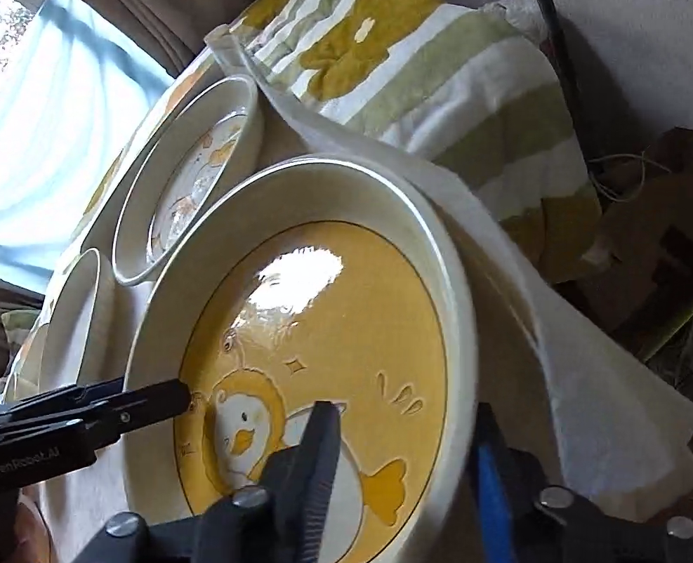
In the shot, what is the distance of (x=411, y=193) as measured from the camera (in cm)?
13.3

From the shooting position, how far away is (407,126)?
500 millimetres

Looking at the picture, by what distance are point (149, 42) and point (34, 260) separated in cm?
100.9

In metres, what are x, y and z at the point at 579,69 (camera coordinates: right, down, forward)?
(0.391, -0.379, 0.606)

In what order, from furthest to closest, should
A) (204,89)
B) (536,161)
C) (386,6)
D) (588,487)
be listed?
1. (386,6)
2. (536,161)
3. (204,89)
4. (588,487)

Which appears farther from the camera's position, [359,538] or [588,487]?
[359,538]

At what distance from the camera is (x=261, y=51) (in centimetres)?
84.7

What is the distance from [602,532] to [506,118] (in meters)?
0.500

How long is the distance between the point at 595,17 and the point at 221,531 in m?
0.692

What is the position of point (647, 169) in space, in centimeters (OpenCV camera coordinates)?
(44.6, -17.9, 52.1)

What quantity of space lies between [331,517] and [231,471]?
62mm

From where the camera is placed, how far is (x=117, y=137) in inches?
54.66

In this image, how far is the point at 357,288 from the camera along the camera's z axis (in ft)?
0.567

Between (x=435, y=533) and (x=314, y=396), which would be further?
(x=314, y=396)

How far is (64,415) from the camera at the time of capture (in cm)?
15.3

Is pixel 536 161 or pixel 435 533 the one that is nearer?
pixel 435 533

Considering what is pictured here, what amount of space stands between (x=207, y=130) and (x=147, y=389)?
246 millimetres

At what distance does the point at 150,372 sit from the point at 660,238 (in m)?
0.694

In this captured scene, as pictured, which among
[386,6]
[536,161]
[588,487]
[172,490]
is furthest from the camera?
[386,6]

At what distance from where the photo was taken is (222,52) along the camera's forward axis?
0.284 meters

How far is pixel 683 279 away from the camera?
0.568 metres

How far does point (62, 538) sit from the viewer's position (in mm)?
312

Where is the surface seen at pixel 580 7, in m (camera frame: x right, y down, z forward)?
(0.323, -0.411, 0.468)
